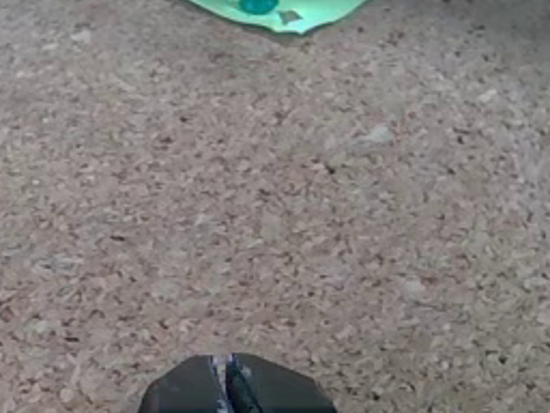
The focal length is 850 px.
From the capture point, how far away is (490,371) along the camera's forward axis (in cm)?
11.9

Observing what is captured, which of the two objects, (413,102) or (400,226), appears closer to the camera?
(400,226)

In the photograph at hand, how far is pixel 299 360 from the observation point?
117 mm

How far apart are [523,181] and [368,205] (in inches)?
1.09

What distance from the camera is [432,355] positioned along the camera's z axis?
120 mm

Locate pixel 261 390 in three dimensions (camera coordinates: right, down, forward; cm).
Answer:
(-0.2, 2.0, 9.1)

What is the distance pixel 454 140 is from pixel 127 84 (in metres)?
0.060

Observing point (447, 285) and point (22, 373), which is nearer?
point (22, 373)

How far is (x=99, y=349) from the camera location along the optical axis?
0.114 meters

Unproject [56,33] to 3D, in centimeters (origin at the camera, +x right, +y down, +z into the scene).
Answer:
(-4.4, -3.5, 17.2)

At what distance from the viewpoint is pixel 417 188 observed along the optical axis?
146mm

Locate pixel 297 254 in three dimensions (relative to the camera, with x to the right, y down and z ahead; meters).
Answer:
(0.003, 0.008, 0.132)

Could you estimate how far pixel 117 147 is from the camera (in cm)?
14.6

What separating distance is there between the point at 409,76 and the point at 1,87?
77 mm

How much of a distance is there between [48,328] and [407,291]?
5.3 cm

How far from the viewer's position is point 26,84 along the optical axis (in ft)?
0.518

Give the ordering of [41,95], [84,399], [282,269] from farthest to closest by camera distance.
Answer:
[41,95], [282,269], [84,399]

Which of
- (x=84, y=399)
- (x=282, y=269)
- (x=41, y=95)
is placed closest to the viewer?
(x=84, y=399)

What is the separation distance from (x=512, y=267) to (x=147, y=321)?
0.056 m

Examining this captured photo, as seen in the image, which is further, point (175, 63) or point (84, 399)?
point (175, 63)

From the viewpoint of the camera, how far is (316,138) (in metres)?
0.154

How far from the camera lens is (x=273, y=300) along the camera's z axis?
124 mm

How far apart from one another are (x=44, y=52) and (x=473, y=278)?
9.2cm
